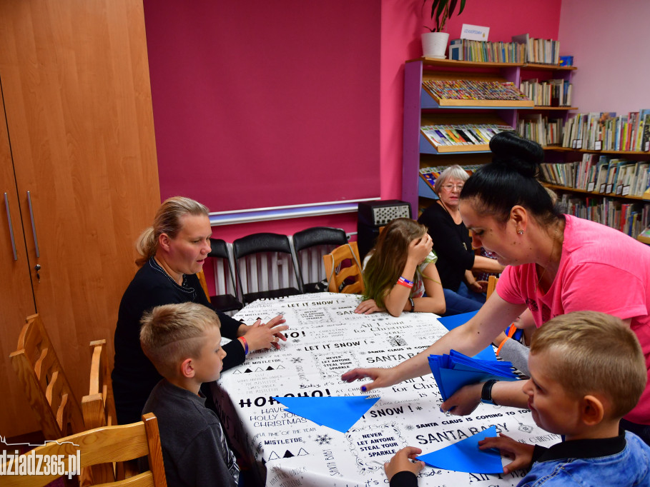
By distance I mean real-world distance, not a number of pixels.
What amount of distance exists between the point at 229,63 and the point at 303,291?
73.5 inches

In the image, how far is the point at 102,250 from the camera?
112 inches

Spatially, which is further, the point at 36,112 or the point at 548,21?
the point at 548,21

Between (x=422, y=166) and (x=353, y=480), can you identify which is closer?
(x=353, y=480)

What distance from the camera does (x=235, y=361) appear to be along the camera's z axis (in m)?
1.84

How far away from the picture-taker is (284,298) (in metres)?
2.59

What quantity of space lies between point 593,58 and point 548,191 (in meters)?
4.51

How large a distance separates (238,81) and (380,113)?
134 centimetres

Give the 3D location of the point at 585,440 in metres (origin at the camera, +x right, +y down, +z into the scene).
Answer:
(0.53, 0.40, 0.95)

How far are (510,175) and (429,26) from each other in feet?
11.8

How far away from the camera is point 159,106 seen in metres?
3.50

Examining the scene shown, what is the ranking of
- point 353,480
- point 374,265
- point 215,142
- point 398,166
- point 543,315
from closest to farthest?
1. point 353,480
2. point 543,315
3. point 374,265
4. point 215,142
5. point 398,166

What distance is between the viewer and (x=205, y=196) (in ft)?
12.4

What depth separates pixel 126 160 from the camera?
2.78 meters

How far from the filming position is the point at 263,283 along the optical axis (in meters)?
4.07

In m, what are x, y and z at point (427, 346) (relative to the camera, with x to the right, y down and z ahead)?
(0.43, 0.44, 1.98)

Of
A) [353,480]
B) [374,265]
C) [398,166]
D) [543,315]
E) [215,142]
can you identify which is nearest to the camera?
[353,480]

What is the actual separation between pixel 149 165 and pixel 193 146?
2.84 ft

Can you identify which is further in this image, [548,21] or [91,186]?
[548,21]

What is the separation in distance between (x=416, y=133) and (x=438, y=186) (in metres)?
0.87

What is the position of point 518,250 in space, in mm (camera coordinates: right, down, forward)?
(533, 19, 1288)

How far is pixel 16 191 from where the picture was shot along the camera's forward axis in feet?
8.55

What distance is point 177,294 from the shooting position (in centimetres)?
191
